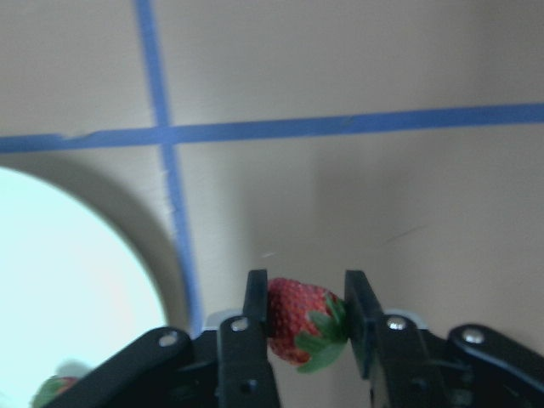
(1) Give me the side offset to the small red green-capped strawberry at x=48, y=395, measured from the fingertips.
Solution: Roughly 15.5 centimetres to the left.
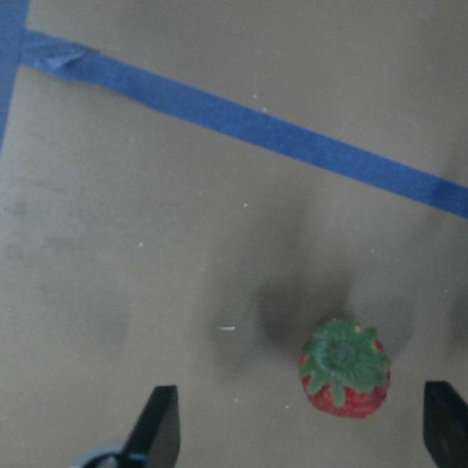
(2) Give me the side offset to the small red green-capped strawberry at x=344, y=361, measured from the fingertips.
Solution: Roughly 1.6 centimetres to the right.
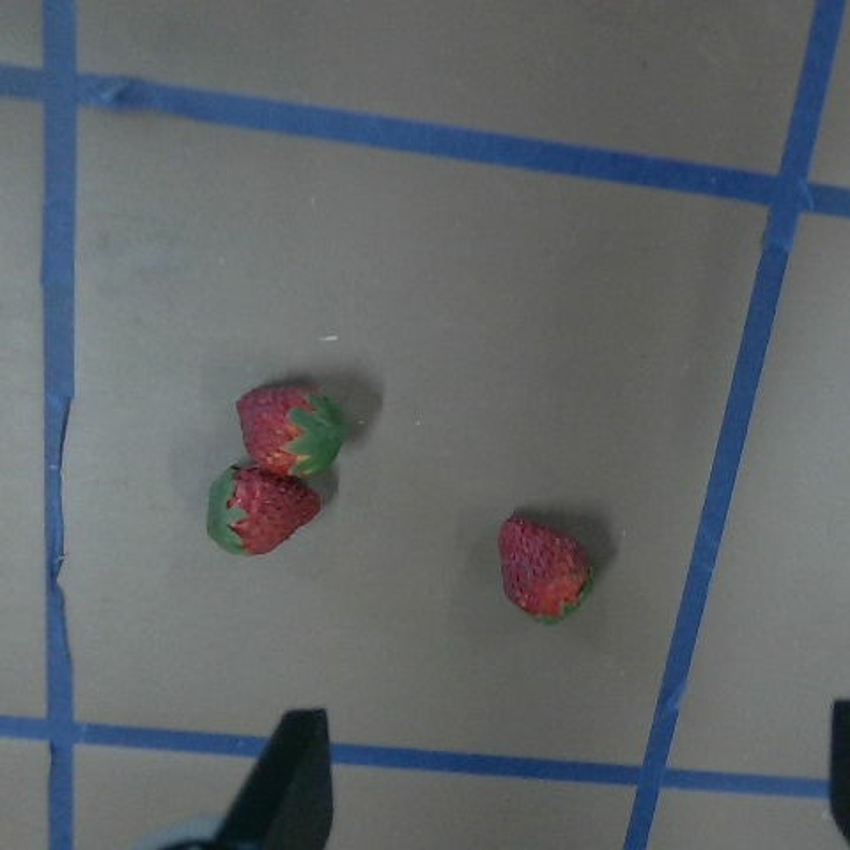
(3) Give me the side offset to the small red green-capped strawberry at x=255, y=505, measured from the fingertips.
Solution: Roughly 9.8 centimetres to the left.
